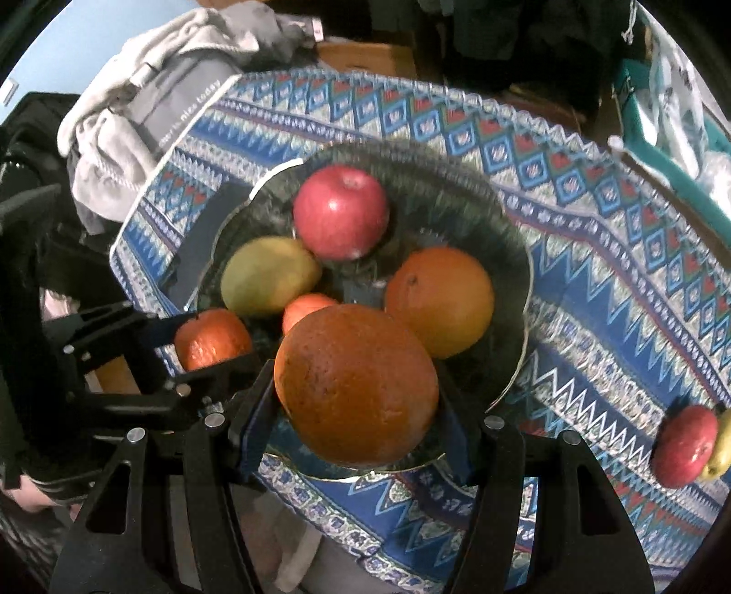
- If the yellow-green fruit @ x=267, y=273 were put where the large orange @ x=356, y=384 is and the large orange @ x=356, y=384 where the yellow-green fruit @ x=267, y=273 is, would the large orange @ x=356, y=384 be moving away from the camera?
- Yes.
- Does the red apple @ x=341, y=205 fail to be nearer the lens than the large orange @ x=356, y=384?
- Yes.
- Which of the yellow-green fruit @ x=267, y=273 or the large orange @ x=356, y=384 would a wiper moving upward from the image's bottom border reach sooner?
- The large orange.
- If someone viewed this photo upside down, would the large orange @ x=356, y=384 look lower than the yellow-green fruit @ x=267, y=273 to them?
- No.
